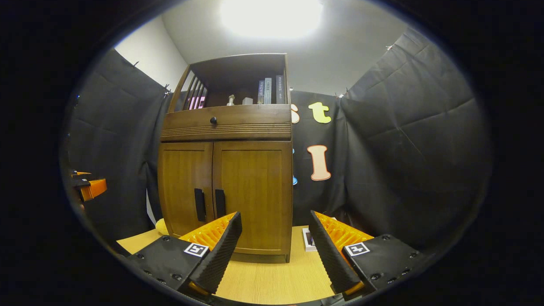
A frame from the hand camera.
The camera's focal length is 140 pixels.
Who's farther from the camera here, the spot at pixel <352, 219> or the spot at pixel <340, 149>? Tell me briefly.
The spot at pixel <340, 149> is more distant.

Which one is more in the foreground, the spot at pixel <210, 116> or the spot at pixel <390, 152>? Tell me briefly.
The spot at pixel <210, 116> is closest.

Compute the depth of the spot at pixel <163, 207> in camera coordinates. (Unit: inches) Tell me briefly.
It's 17.6 inches away.

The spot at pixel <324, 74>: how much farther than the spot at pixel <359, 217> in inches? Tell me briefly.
Depth difference is 26.7 inches.

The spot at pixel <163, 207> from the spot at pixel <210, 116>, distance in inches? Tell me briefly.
I'd say 20.2 inches.

